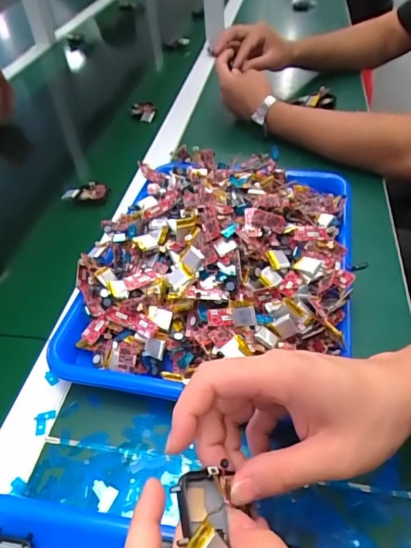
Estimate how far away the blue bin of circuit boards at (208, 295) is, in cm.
44.5
